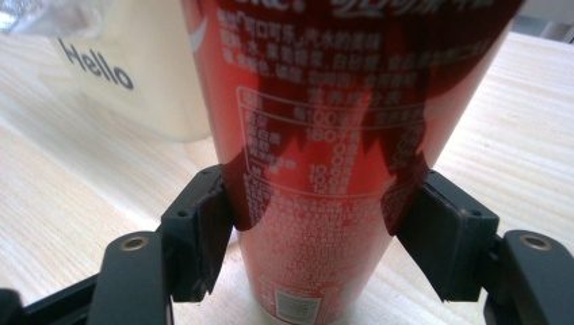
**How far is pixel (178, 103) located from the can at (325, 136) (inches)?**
6.3 inches

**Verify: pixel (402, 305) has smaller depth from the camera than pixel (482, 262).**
no

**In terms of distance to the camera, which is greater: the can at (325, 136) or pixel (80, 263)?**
pixel (80, 263)

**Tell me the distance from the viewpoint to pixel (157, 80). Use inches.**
6.8 inches

